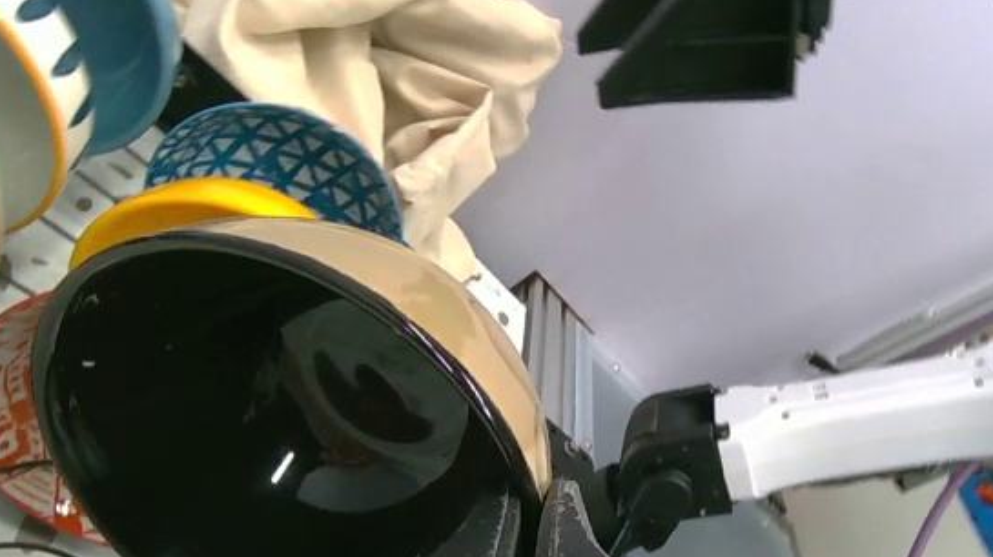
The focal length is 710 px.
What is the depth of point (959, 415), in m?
0.402
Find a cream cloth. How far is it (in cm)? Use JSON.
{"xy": [427, 66], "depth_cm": 48.6}
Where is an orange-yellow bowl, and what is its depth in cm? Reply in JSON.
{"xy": [195, 199], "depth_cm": 25.1}
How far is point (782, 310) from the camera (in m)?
0.743
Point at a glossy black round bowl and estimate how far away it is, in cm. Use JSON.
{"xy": [281, 406], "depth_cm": 17.7}
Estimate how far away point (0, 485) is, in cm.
23.5
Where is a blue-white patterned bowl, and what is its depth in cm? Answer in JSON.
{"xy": [281, 148], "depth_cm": 33.8}
